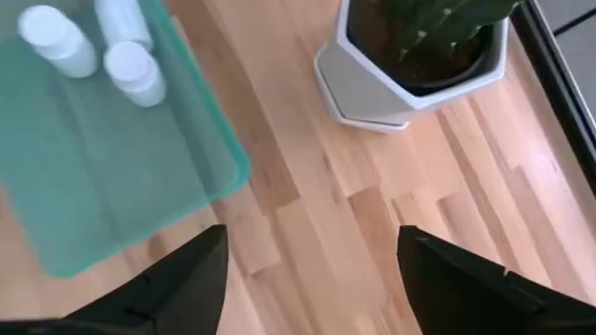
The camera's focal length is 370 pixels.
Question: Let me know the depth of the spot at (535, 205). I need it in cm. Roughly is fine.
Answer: 43 centimeters

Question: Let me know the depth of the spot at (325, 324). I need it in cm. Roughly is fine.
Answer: 38 centimeters

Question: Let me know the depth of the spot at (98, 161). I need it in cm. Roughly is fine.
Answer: 36 centimeters

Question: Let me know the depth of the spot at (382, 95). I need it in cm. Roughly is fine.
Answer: 29 centimeters

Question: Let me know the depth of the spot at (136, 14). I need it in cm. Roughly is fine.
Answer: 35 centimeters

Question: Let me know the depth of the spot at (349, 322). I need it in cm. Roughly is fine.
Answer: 38 centimeters

